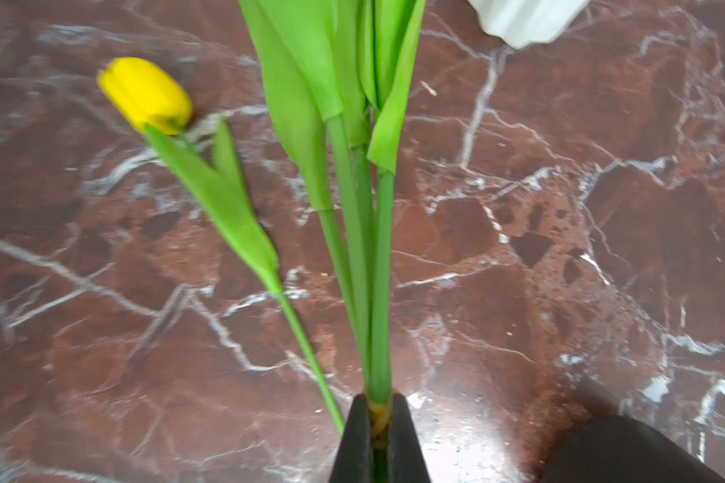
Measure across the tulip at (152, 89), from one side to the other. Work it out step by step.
Real size ≈ 3.4 cm
Edges: (124, 116), (168, 75)
Size in the image = √((168 − 124)² + (116 − 75)²) = 60 px
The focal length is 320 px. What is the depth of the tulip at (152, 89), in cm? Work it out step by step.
Depth = focal length × real size / size in the image = 320 × 3.4 / 60 = 18.1 cm
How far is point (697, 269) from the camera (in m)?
0.23
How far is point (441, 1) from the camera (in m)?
0.23
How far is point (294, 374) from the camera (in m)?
0.21
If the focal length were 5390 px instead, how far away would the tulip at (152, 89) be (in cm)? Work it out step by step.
Depth = focal length × real size / size in the image = 5390 × 3.4 / 60 = 305.4 cm
